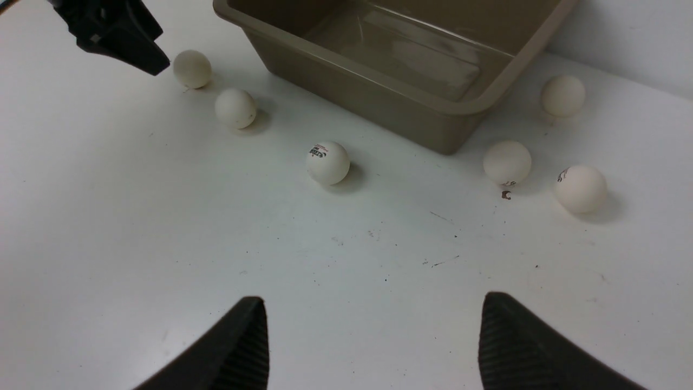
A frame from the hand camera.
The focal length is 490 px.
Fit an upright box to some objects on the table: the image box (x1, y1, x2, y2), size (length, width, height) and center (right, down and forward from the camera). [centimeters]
1. white ping pong ball: [555, 165, 607, 213]; [3.8, 2.9, 3.6]; [19.6, -0.1, 41.1] cm
2. white ping pong ball: [483, 140, 532, 186]; [3.9, 2.8, 3.7]; [14.0, -2.3, 43.2] cm
3. white ping pong ball: [306, 141, 350, 186]; [3.7, 2.7, 3.9]; [-1.6, -2.4, 44.7] cm
4. white ping pong ball: [541, 75, 586, 118]; [3.7, 2.4, 3.7]; [20.9, -9.2, 47.7] cm
5. white ping pong ball: [215, 88, 257, 129]; [3.9, 2.8, 3.8]; [-11.0, -8.0, 49.8] cm

